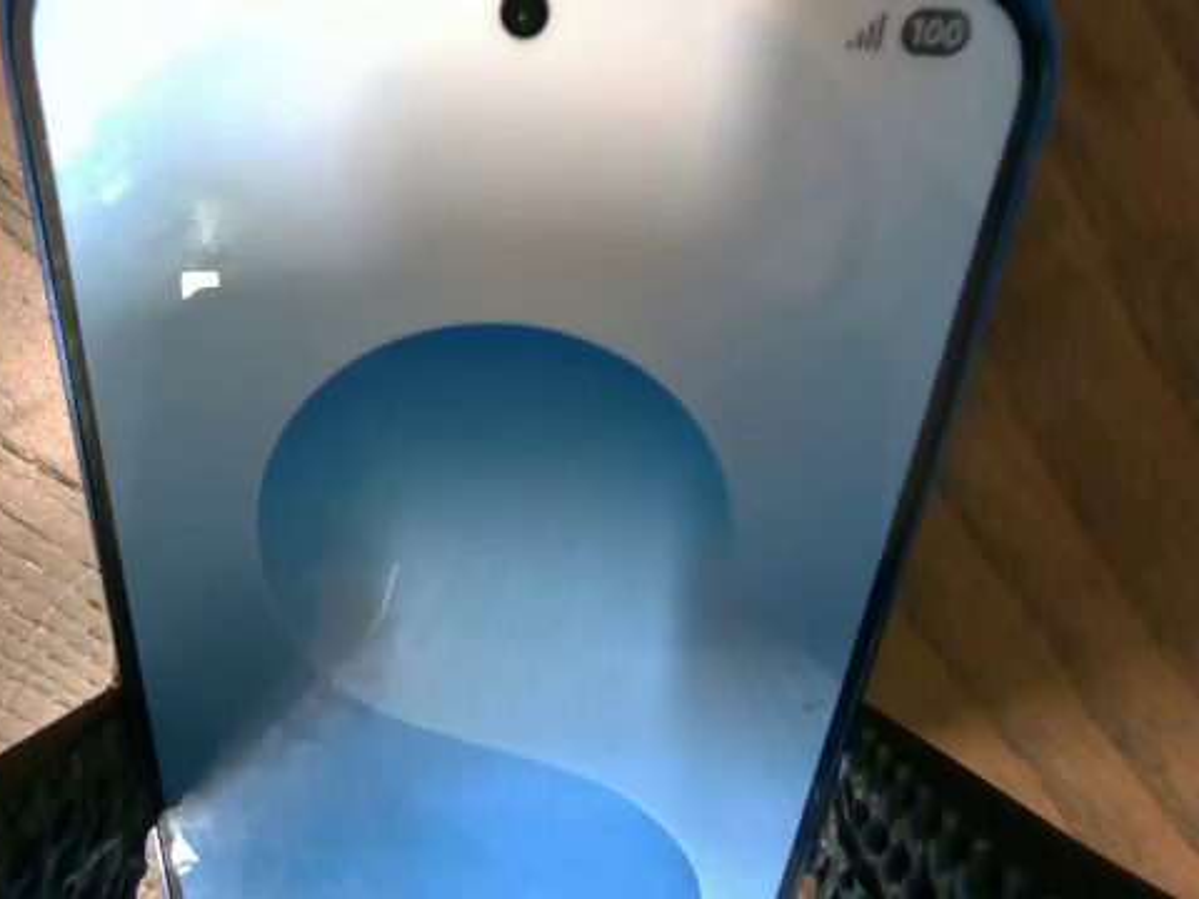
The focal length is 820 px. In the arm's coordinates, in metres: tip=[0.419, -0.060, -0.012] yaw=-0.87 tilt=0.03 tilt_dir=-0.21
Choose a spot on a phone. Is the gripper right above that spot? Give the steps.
Phone: pixel (508, 425)
Where the gripper would land: (480, 737)
Offset right in the picture ≈ 0.003 m
Offset up in the picture ≈ 0.042 m
Picture right, in the arm's axes = (cos(yaw), sin(yaw)) = (cos(-0.87), sin(-0.87)) = (0.645, -0.764)
Picture up, in the arm's axes = (-sin(yaw), cos(yaw)) = (0.764, 0.645)
Move = offset right * picture right + offset up * picture up = 0.003 * (0.645, -0.764) + 0.042 * (0.764, 0.645) = (0.034, 0.025) m
Target = tip + move = (0.419, -0.060) + (0.034, 0.025) = (0.453, -0.035) m
Distance to move = sqrt(0.034^2 + 0.025^2) = 0.042 m
Lined up (within 0.02 m)? 0.042 >= 0.02, so no
